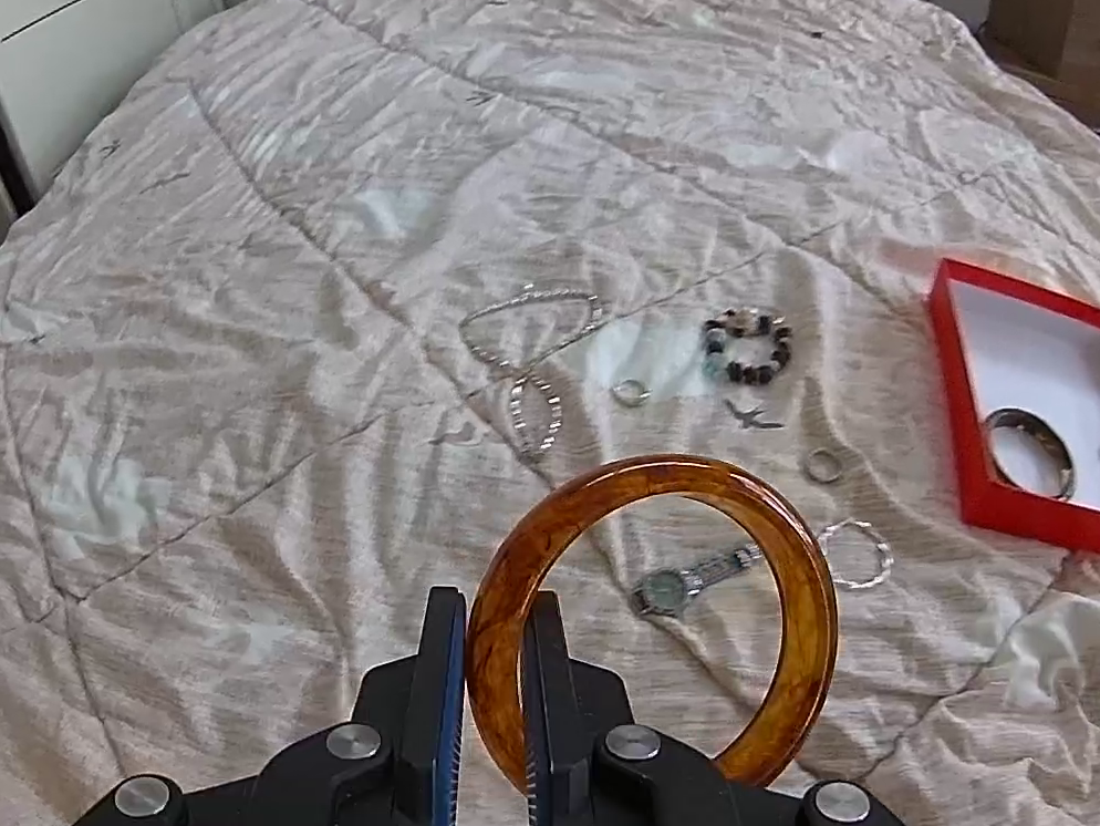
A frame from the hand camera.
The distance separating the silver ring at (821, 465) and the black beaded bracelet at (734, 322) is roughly 117mm.
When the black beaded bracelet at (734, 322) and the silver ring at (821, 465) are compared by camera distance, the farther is the black beaded bracelet.
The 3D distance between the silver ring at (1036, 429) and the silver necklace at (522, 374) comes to 336mm.
